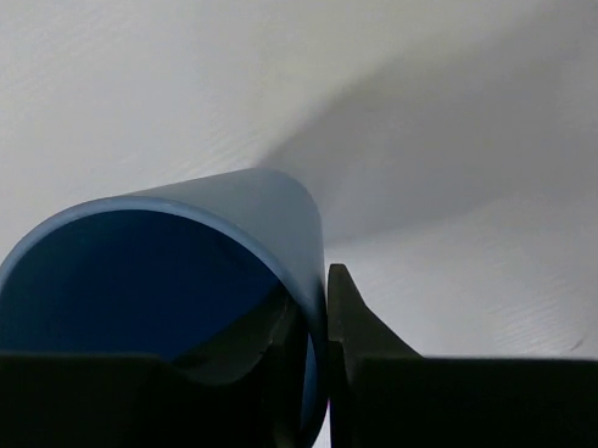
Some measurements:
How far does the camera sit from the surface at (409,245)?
0.263 metres
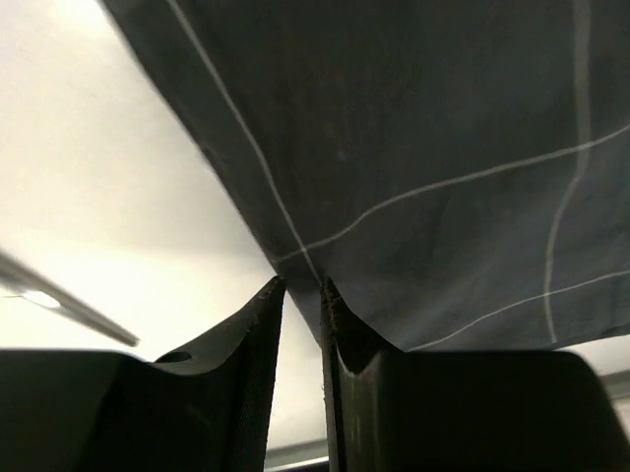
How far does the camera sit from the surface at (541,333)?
0.211 metres
